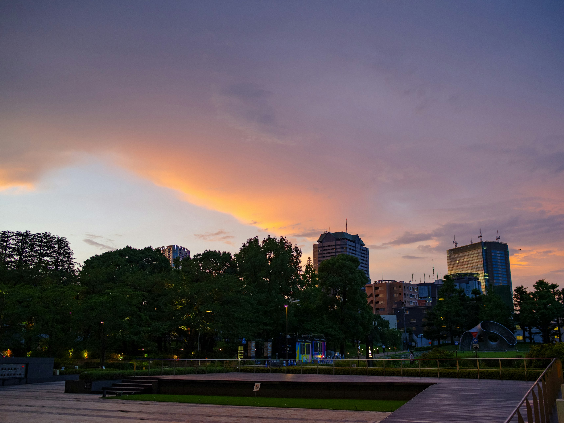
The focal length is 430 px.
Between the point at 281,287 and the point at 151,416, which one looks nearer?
the point at 151,416

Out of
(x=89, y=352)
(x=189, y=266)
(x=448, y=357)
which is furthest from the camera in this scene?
(x=189, y=266)

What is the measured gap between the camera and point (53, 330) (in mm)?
40725

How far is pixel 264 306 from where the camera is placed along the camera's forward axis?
186 feet

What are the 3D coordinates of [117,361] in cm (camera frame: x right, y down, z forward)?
(-1589, 1451, 4203)

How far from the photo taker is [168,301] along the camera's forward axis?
160ft

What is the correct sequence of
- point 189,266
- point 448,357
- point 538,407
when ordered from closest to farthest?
point 538,407
point 448,357
point 189,266

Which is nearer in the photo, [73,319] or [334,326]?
[73,319]

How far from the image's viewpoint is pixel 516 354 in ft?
172

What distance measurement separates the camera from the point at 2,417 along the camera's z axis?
1386cm

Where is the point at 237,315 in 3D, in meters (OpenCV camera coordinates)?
(-4.82, 11.30, 46.96)

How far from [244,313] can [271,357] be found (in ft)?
21.3

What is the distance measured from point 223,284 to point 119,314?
39.7 ft

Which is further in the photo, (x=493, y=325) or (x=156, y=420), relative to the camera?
(x=493, y=325)

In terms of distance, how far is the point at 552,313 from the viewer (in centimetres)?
7020

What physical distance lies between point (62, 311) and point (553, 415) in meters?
41.5

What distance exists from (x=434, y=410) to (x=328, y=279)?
52.6m

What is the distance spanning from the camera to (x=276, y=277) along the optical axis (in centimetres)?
6052

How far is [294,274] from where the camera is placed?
61.9 m

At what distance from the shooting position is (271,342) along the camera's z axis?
1810 inches

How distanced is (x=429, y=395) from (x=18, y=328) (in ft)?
121

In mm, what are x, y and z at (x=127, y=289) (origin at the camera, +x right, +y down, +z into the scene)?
(-15236, 7770, 42836)

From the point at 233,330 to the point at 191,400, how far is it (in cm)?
2843
